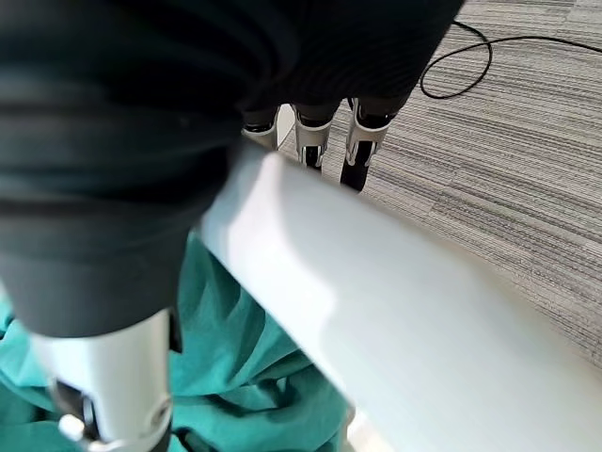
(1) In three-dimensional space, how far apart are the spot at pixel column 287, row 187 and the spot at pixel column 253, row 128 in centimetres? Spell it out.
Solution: Eight centimetres
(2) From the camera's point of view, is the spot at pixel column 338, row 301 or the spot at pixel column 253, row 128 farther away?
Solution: The spot at pixel column 253, row 128
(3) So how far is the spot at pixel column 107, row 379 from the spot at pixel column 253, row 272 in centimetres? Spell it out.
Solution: Four centimetres
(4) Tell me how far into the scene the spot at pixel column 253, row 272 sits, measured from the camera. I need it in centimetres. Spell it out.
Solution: Seven centimetres
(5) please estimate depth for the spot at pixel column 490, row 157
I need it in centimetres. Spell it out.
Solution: Fifty-three centimetres
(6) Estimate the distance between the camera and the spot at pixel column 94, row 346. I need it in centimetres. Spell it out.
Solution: Seven centimetres
